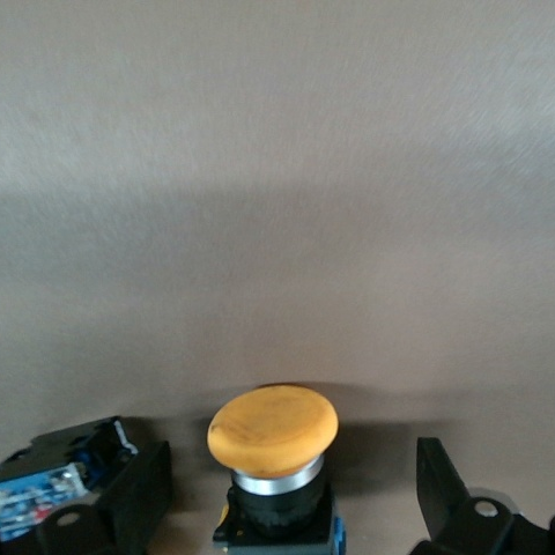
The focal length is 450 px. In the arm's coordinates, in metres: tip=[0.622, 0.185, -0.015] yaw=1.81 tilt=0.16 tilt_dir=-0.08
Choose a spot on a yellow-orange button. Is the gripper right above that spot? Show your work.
Yellow-orange button: pixel (273, 430)
Going straight down, the gripper lands at: (295, 451)
Error right in the image ≈ -0.003 m
Error up in the image ≈ 0.027 m
Image right, in the arm's axes = (cos(yaw), sin(yaw)) = (cos(1.81), sin(1.81)) = (-0.237, 0.972)
Image up, in the arm's axes = (-sin(yaw), cos(yaw)) = (-0.972, -0.237)
Move = error right · image right + error up · image up = -0.003 · (-0.237, 0.972) + 0.027 · (-0.972, -0.237) = (-0.026, -0.009) m
Target = tip + move = (0.622, 0.185) + (-0.026, -0.009) = (0.596, 0.176) m
Distance to move = √((-0.026)² + (-0.009)²) = 0.028 m
Lined up (within 0.02 m)? 0.028 ≥ 0.02, so no
